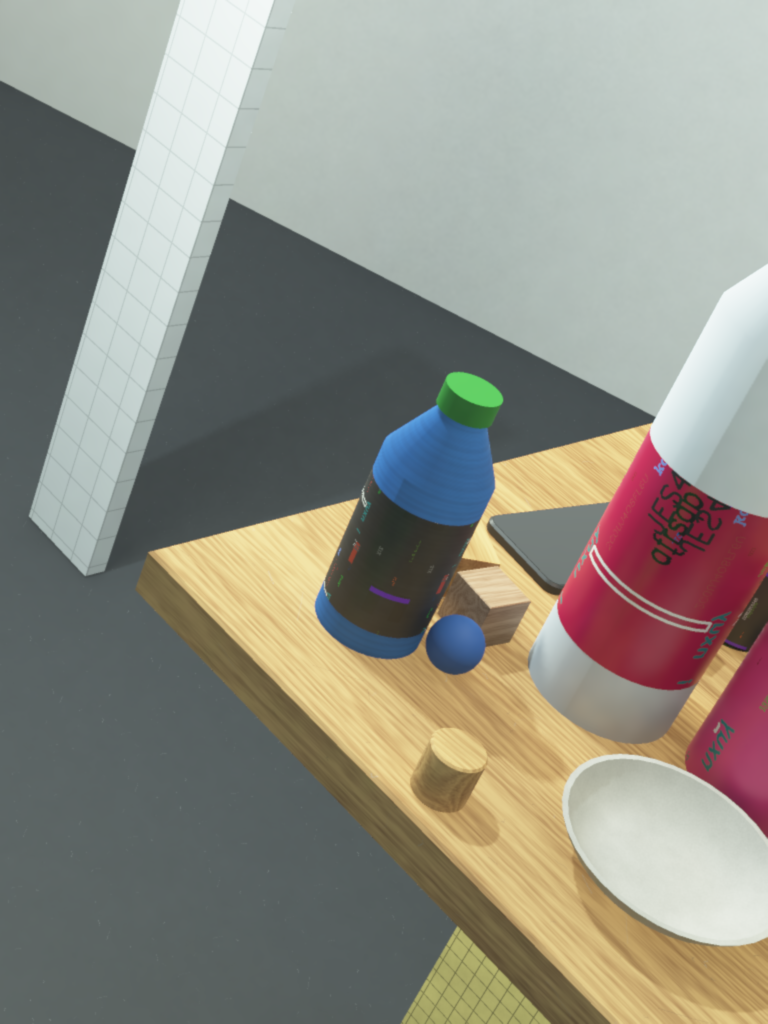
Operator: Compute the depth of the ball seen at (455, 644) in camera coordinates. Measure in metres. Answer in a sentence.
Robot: The ball seen at (455, 644) sits 0.782 meters from the camera.
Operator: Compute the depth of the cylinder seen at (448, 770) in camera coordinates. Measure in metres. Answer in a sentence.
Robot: The cylinder seen at (448, 770) sits 0.697 meters from the camera.
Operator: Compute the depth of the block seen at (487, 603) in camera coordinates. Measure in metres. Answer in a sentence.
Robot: The block seen at (487, 603) sits 0.813 meters from the camera.
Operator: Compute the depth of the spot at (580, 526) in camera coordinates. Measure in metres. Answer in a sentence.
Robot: The spot at (580, 526) sits 0.968 meters from the camera.
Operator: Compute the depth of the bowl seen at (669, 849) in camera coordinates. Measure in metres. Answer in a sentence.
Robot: The bowl seen at (669, 849) sits 0.744 meters from the camera.
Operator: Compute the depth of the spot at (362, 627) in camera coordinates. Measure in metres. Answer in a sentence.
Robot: The spot at (362, 627) sits 0.781 meters from the camera.
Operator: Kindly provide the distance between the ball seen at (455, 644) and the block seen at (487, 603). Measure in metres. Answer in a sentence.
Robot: The distance from the ball seen at (455, 644) to the block seen at (487, 603) is 0.041 meters.
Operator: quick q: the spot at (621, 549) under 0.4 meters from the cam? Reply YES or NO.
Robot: NO.
